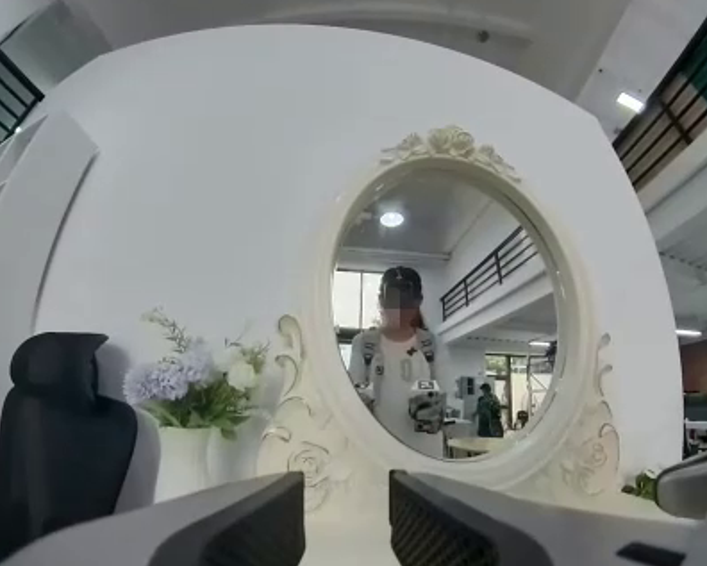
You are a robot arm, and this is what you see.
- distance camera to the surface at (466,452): 35.2cm
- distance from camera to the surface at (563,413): 35.4cm
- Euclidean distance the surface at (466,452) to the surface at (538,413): 15.3cm
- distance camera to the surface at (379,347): 42.3cm
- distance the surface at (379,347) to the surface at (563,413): 34.1cm
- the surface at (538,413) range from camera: 37.9cm
